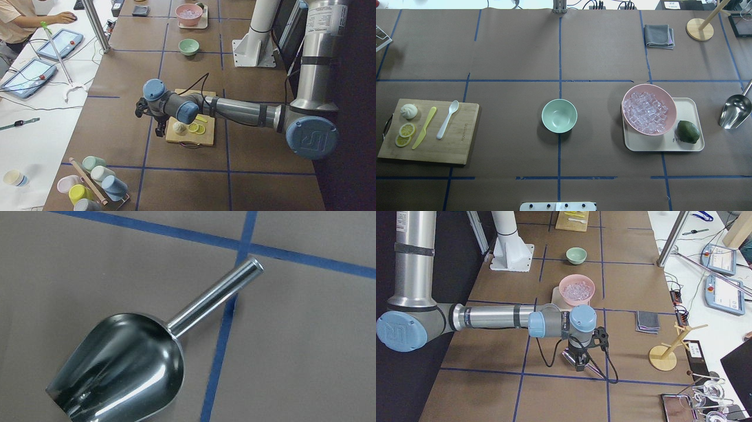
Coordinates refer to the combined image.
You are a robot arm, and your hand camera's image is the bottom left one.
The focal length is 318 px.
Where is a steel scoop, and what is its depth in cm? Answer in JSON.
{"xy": [122, 374], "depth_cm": 29.9}
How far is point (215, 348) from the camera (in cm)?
32.0
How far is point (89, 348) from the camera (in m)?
0.29
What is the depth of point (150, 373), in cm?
29.5
